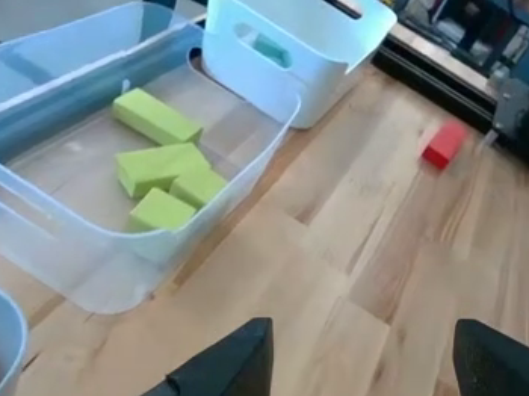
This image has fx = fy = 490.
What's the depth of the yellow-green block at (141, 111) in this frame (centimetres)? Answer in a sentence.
The yellow-green block at (141, 111) has a depth from the camera of 36 cm.
